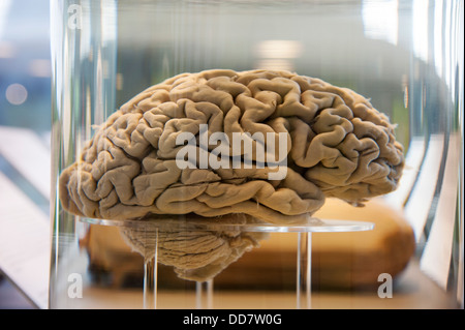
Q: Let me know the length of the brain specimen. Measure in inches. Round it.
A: 6 inches.
